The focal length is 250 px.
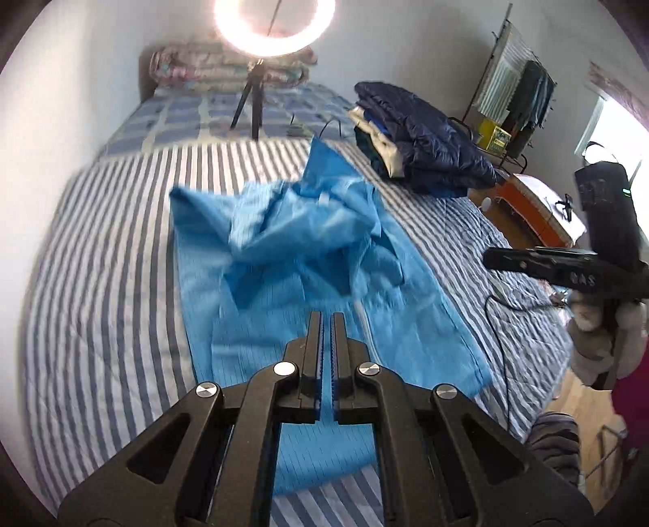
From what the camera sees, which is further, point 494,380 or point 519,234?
point 519,234

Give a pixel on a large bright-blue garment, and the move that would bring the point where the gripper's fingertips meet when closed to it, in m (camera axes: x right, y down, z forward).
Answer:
[308,260], offset (-0.019, -0.032, 0.134)

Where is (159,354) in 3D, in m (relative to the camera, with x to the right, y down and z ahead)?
(-0.165, 0.096, 0.194)

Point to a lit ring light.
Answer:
(275, 22)

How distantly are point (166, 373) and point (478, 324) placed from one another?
408 millimetres

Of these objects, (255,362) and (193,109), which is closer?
(255,362)

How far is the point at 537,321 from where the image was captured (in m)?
0.361

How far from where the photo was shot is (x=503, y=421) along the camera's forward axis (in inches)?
8.55

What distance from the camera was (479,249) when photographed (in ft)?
1.490

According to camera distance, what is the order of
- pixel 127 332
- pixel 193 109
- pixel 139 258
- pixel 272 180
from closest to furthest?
pixel 127 332, pixel 139 258, pixel 272 180, pixel 193 109

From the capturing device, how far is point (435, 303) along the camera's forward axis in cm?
28.5

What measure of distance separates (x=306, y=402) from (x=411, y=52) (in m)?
2.264

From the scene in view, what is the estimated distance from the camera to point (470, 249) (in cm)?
44.5

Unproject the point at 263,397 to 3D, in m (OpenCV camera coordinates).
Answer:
(-0.017, 0.039, 0.060)

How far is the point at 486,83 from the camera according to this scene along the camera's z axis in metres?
1.387

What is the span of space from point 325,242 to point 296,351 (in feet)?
0.561

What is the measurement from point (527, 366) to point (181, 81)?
1.411 metres

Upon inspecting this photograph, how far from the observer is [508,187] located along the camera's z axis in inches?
58.79

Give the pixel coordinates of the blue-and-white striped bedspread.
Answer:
[102, 283]

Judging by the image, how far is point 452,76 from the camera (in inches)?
65.26
